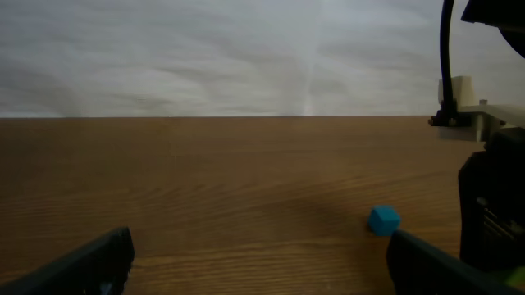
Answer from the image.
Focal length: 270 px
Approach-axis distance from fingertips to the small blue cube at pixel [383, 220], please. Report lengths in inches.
Something like 7.6 inches.
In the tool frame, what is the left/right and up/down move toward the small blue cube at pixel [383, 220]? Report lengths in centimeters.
You'd move 14.6 centimeters right and 15.4 centimeters down.
